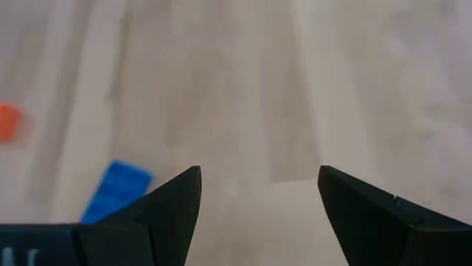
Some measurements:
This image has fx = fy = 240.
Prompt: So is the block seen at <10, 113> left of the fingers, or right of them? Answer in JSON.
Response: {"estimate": "left"}

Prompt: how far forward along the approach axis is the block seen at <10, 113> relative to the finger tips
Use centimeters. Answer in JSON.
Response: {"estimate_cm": 11.7}

